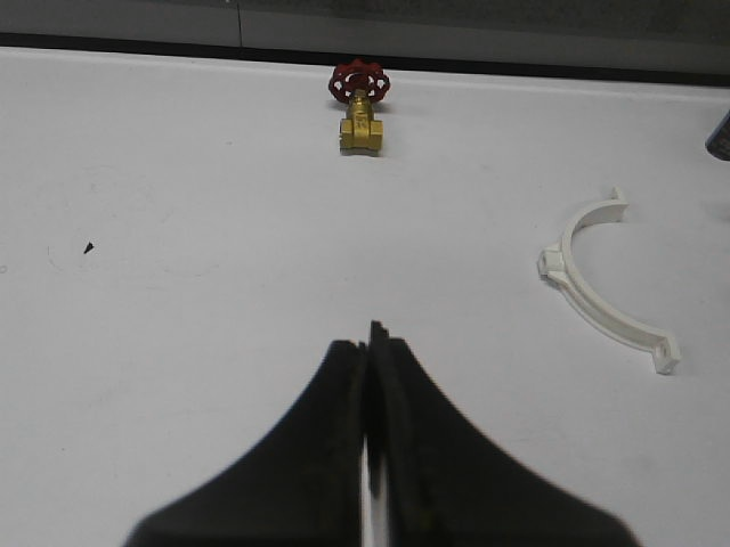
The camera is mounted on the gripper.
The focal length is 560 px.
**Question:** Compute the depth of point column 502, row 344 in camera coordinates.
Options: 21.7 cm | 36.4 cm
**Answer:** 36.4 cm

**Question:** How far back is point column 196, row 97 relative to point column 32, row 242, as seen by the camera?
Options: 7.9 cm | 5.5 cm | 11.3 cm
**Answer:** 11.3 cm

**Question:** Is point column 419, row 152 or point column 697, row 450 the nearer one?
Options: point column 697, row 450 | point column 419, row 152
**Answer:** point column 697, row 450

